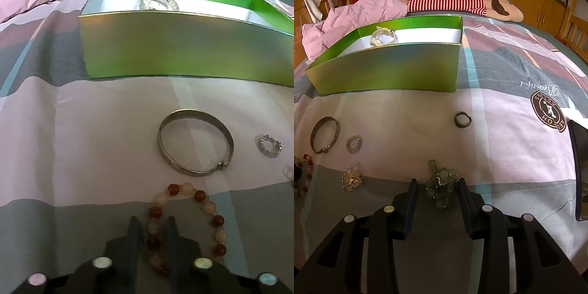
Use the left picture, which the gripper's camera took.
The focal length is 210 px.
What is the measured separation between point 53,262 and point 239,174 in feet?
0.469

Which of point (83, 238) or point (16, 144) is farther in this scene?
point (16, 144)

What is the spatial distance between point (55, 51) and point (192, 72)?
7.13 inches

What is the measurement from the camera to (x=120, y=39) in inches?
6.90

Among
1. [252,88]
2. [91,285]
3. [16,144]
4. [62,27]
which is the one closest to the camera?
[91,285]

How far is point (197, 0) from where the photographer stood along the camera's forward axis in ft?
0.992

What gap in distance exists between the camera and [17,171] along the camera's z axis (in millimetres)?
138

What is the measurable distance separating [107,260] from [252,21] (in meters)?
0.435

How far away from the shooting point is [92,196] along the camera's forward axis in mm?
135

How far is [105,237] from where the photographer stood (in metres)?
0.119

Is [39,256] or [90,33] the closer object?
[39,256]

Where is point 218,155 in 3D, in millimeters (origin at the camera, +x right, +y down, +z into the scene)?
(55, 6, 158)

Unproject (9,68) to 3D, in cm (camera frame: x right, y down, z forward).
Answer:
(-19.0, -11.5, 23.6)

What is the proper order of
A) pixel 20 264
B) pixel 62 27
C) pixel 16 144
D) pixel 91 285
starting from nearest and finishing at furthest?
pixel 91 285
pixel 20 264
pixel 16 144
pixel 62 27

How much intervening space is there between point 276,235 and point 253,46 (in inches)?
7.00

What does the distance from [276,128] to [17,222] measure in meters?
0.231

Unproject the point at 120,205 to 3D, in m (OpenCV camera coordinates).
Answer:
(-0.017, 0.037, 0.132)

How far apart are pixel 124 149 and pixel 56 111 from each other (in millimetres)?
78

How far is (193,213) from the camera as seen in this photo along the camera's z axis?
129mm

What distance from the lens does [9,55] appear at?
26.0 cm

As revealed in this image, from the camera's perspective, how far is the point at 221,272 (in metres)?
0.064

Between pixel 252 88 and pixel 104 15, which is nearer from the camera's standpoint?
pixel 104 15

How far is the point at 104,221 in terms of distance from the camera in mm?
125
